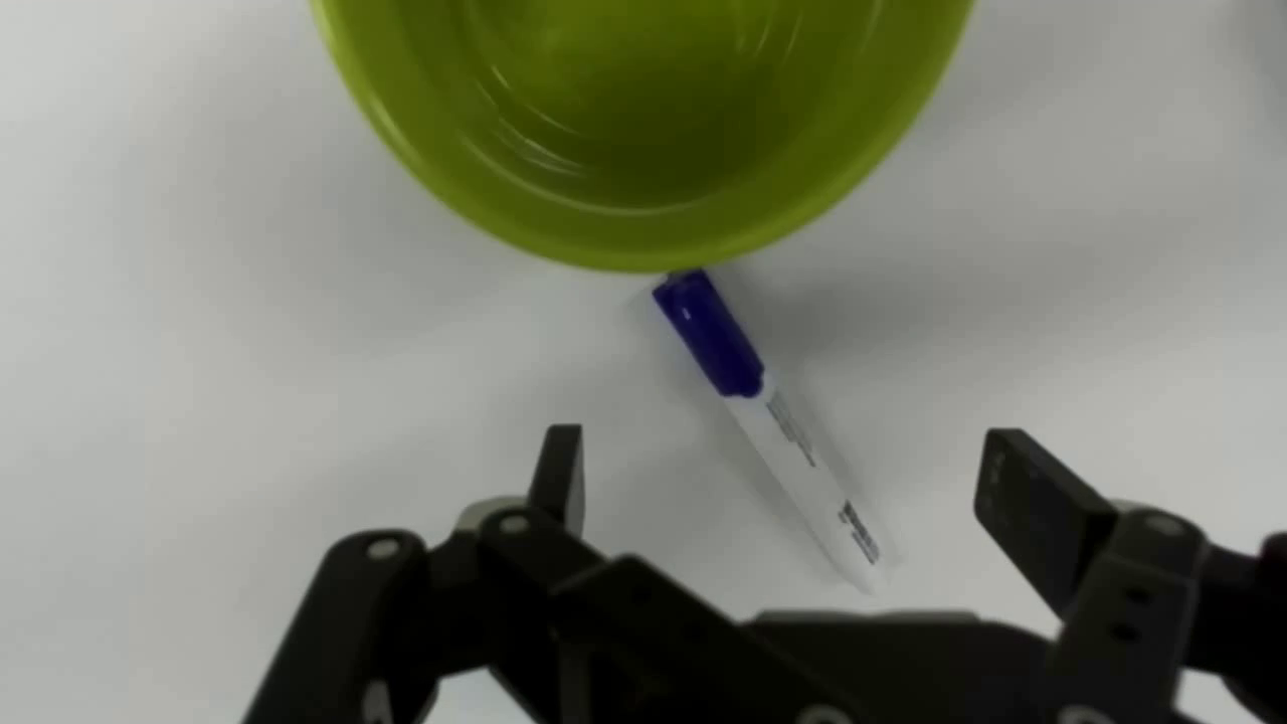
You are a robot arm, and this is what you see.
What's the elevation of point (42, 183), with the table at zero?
Approximately 0.000 m
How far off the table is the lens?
Approximately 0.199 m
